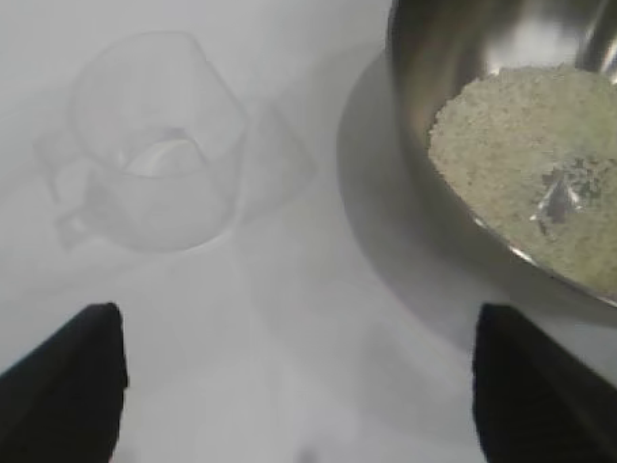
Operator: What distance separates the spot at pixel (145, 326) from the camera? In mm, please.
Robot: Its depth is about 303mm.
Operator: What distance separates the spot at pixel (528, 63) from the camera? In mm, please.
Robot: Its depth is about 380mm.
Operator: What distance separates the spot at pixel (171, 273) from the camera? In mm, please.
Robot: Its depth is about 314mm.
Operator: What distance separates the spot at pixel (294, 409) from the camera? In mm, please.
Robot: Its depth is about 295mm.
Operator: What distance separates the spot at pixel (284, 151) from the camera? In mm, please.
Robot: Its depth is about 347mm.
Operator: What distance separates the spot at pixel (255, 371) from the camera? In mm, please.
Robot: Its depth is about 300mm.
Operator: the depth at the spot at pixel (109, 101)? In mm, please.
Robot: Approximately 346mm.
Operator: Give an estimate of the distance between the spot at pixel (145, 326) and the spot at pixel (109, 101). In mm, please.
Robot: Best guess: 117mm.
